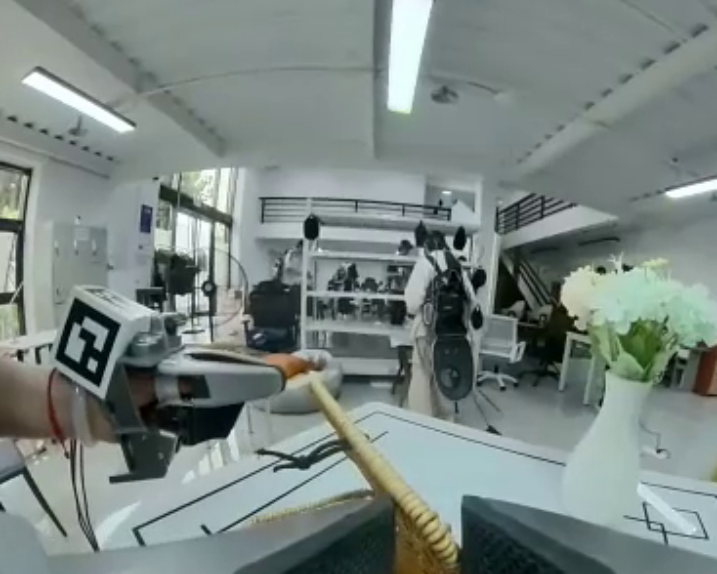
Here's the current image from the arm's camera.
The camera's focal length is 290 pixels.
i need the depth for the spot at <315, 492>
Measure in cm. Round it. Leave out the unit.

36

What's the z-distance of the vase from the camera? Measure in cm. Round it. Leave out the unit. Answer n/a if you can't see it.

24

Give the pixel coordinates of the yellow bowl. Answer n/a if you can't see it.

n/a

Quick one: the spot at <196, 241> or the spot at <260, 174>, which is farther out from the camera?

spot at <260, 174>

